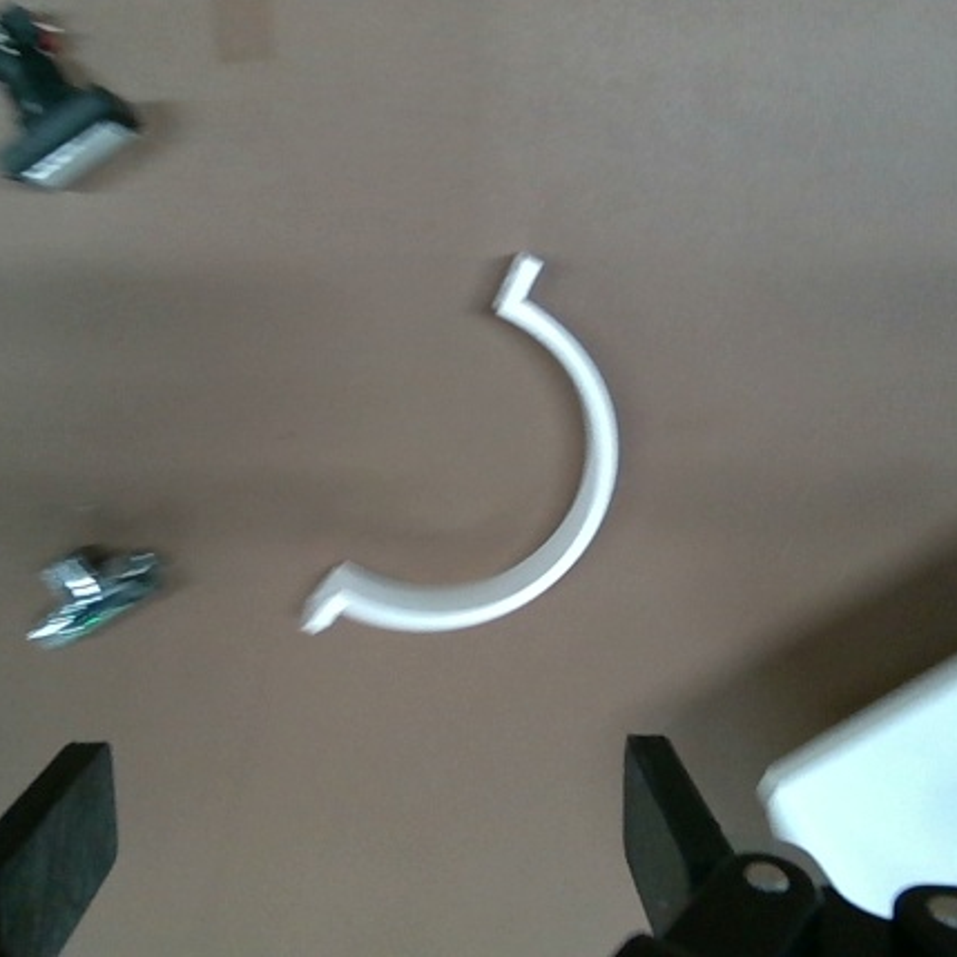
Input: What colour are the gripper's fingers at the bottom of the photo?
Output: The gripper's fingers are black.
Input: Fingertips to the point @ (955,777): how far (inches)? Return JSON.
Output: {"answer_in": 12.7}
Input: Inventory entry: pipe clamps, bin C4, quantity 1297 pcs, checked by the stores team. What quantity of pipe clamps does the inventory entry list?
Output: 1297 pcs
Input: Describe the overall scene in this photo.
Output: A curved white piece with a bent tab at each end lies in the middle of a plain brownish surface. To the left are a small shiny metallic object and, in the top corner, a dark object with a pale, flat edge. Dark gripper parts show along the bottom, and part of a white flat-sided object is at the lower right.
